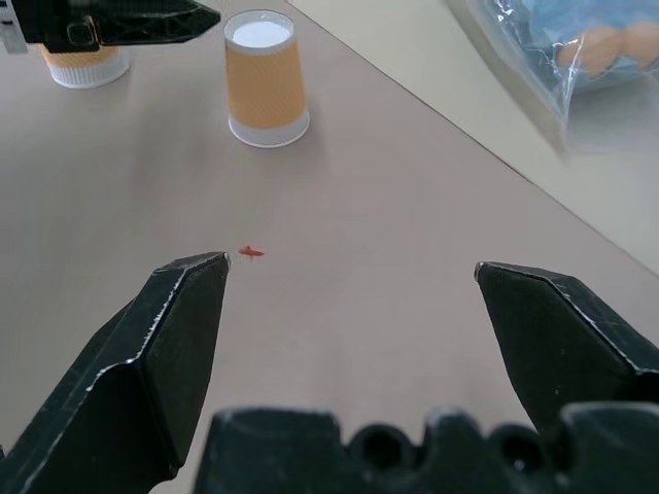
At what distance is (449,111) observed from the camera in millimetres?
373

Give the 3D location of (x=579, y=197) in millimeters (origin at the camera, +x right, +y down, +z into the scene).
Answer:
(199, -38, 320)

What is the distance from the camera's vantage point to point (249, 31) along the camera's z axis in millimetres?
292

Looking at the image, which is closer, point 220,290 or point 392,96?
point 220,290

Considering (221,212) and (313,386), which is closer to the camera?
(313,386)

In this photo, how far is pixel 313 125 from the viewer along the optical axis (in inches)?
14.05

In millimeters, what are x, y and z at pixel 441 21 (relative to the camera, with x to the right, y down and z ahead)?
(129, -255, 459)

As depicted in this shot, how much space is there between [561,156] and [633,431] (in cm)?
34.9

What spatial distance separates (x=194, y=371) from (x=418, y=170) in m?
0.29

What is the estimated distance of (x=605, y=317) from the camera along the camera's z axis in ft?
0.22

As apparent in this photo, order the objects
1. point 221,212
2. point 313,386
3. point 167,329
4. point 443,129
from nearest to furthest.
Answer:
point 167,329
point 313,386
point 221,212
point 443,129

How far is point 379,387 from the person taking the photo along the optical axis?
232mm

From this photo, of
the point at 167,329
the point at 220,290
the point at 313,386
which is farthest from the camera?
the point at 313,386

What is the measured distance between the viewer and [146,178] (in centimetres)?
31.4

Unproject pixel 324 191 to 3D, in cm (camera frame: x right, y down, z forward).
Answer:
(-0.2, -4.1, 31.5)

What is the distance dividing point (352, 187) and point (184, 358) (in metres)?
0.26

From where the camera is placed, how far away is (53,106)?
359 millimetres

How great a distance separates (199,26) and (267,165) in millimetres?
107

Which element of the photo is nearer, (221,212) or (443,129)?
(221,212)

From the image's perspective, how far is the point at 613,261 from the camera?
28.7 cm

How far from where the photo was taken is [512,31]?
37.4 cm

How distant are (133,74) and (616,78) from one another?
1.458ft

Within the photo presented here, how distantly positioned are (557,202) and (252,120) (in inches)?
9.74
